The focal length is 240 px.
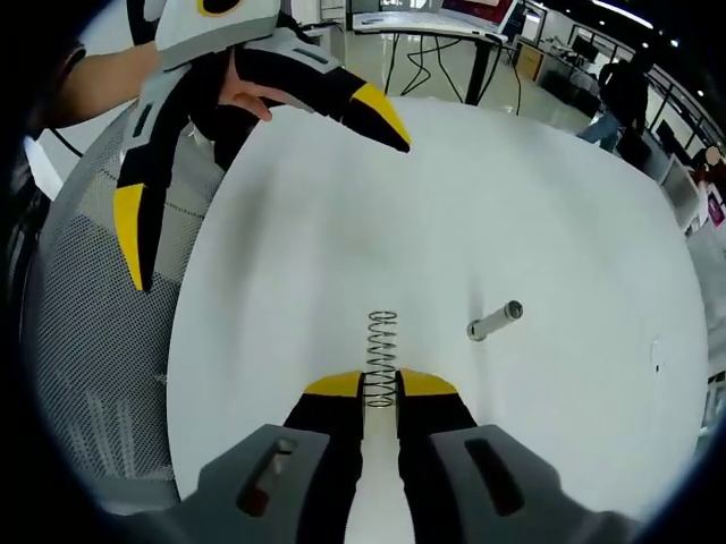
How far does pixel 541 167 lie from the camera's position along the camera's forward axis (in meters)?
0.265

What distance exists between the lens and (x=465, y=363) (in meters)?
0.158

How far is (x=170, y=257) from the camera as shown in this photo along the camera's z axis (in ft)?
0.624

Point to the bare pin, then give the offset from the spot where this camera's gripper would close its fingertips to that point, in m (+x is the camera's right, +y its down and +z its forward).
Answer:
(494,322), offset (0.072, -0.027, 0.009)

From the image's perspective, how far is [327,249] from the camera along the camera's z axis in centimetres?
20.1

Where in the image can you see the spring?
[383, 346]

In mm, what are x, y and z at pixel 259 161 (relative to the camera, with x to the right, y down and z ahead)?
(-145, -136, 261)

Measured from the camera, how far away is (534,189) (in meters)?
0.241

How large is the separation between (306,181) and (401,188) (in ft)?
0.328

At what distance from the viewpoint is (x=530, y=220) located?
218 mm

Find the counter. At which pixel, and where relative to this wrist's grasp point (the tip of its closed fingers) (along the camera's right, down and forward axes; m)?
(285, 295), offset (-0.074, -0.040, 0.057)

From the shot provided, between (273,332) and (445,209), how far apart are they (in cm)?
18.9

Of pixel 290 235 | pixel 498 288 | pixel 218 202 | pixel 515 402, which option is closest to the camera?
pixel 515 402

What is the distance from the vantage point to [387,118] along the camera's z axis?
0.396 feet

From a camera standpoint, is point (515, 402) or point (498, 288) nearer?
point (515, 402)

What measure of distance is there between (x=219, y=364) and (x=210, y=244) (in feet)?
0.401

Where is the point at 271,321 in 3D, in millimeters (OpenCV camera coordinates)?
(-79, 42, 172)

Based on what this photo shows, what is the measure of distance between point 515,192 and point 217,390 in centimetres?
36.0

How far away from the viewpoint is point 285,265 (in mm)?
194

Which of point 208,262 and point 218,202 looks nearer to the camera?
point 208,262
